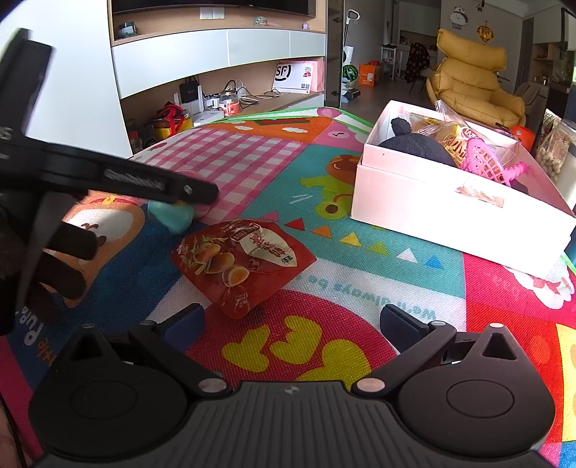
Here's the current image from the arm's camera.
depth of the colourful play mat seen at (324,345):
142 millimetres
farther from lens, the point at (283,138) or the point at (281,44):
The point at (281,44)
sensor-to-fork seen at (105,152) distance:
No fork in view
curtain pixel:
Not in frame
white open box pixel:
(442,201)
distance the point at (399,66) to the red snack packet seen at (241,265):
5541 millimetres
